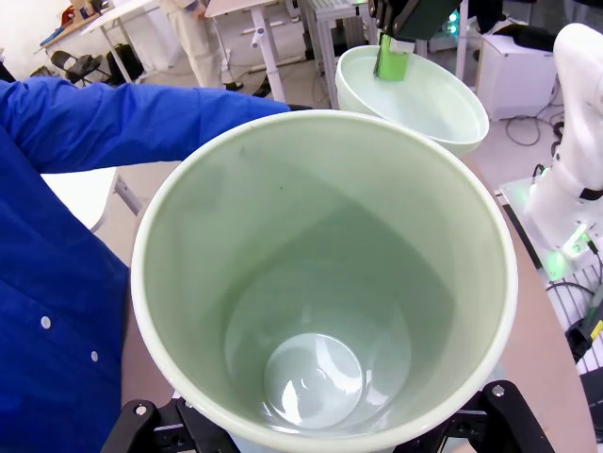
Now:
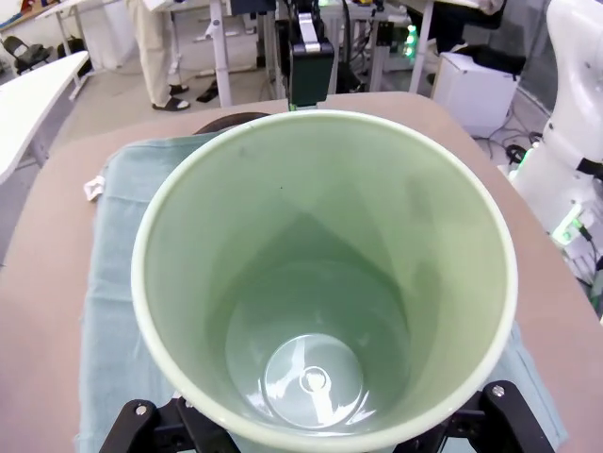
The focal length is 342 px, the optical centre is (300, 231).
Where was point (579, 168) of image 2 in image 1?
[582, 196]
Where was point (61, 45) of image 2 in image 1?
[110, 53]
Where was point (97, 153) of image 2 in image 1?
hidden
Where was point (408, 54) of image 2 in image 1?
[452, 32]
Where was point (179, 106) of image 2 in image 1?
hidden
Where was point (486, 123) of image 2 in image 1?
[531, 102]
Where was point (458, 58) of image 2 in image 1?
[499, 39]
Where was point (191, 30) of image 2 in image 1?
[237, 22]
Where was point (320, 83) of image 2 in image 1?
hidden
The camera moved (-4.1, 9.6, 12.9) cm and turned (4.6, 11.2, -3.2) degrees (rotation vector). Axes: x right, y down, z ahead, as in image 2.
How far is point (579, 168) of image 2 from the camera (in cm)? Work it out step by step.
Match in image 1: (582, 196)
Lens distortion: too large to triangulate
Depth by eye ≈ 38.1 cm
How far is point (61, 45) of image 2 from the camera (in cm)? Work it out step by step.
Match in image 1: (110, 53)
Lens distortion: too large to triangulate
Depth by eye ≈ 278.2 cm
